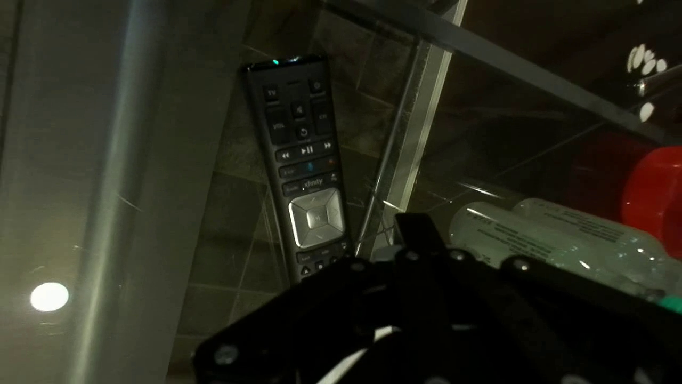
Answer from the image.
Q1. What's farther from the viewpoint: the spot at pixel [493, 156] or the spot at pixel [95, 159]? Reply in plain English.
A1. The spot at pixel [493, 156] is the more distant one.

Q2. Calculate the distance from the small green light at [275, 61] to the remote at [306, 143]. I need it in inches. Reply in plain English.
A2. They're about 1.9 inches apart.

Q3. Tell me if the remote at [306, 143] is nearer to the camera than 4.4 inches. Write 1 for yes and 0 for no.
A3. 0

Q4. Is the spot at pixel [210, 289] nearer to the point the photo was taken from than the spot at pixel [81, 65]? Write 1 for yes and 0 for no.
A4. 0

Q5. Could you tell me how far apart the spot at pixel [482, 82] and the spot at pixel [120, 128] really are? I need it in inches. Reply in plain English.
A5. Straight line: 10.5 inches.

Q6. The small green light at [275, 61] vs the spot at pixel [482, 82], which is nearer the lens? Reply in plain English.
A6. That's the small green light at [275, 61].

